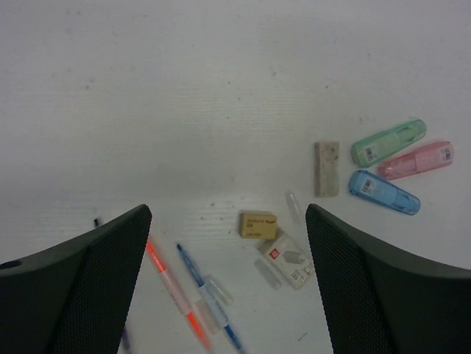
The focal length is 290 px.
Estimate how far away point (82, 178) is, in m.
0.241
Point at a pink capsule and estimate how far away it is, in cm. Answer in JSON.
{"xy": [434, 156], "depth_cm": 29.7}
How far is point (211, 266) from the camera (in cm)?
27.2
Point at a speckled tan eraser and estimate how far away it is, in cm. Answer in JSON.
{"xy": [326, 176], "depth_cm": 27.7}
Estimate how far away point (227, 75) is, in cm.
25.8
